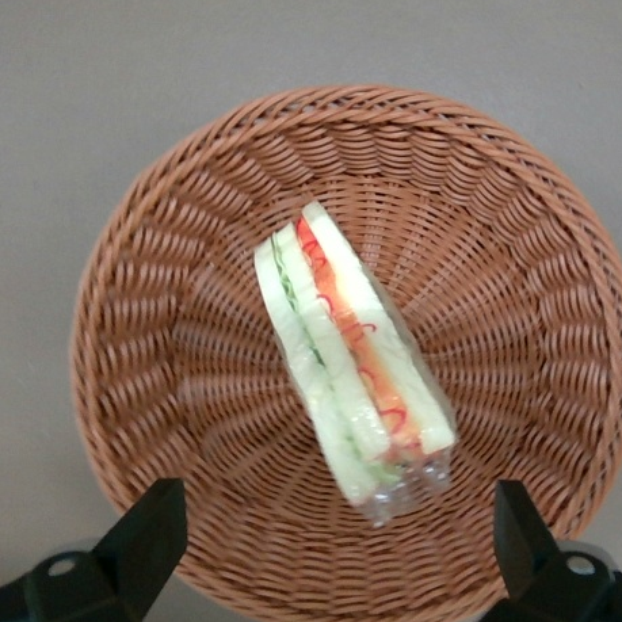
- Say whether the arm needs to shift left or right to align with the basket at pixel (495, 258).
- right
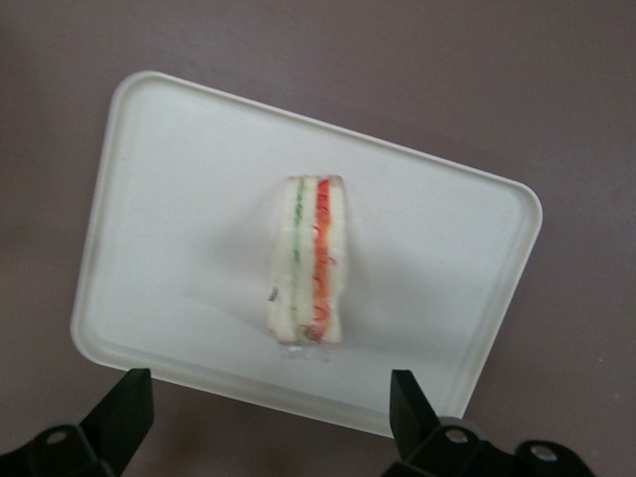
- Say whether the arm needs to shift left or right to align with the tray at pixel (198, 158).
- left
